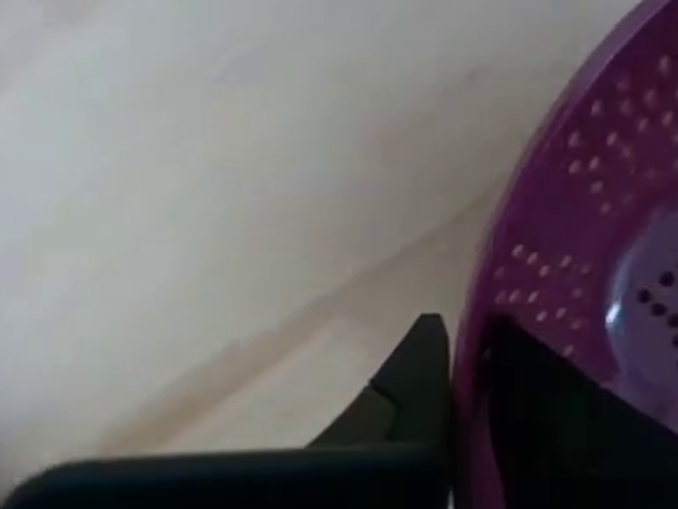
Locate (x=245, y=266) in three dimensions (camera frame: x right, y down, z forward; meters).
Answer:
(-0.023, 0.003, 0.146)

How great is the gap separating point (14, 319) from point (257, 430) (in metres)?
0.068

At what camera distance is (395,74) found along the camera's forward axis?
5.10 inches

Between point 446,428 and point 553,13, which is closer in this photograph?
point 446,428

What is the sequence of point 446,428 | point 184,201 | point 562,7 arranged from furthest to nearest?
1. point 184,201
2. point 562,7
3. point 446,428

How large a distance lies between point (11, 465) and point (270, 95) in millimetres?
123

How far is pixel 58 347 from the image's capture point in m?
0.157

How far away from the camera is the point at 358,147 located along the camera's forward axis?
135 millimetres

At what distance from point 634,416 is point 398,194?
0.082 metres

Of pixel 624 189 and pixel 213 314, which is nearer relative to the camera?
pixel 624 189

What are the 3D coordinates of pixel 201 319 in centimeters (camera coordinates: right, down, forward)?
(-3.4, 1.6, 15.1)

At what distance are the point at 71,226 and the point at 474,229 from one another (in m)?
0.099

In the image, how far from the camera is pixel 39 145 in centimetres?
14.4

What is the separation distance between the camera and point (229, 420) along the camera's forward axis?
15.8 cm

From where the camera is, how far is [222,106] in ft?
0.448

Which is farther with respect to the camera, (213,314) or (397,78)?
(213,314)

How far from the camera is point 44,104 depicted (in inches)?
5.56

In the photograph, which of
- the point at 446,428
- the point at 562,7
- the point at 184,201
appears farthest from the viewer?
the point at 184,201

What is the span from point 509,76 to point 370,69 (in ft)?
0.105

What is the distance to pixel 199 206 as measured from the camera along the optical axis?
0.470 feet

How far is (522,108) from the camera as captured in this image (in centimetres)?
12.7

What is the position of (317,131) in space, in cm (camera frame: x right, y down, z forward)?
(-0.5, -2.9, 13.5)

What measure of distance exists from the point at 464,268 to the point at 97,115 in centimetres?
9.4
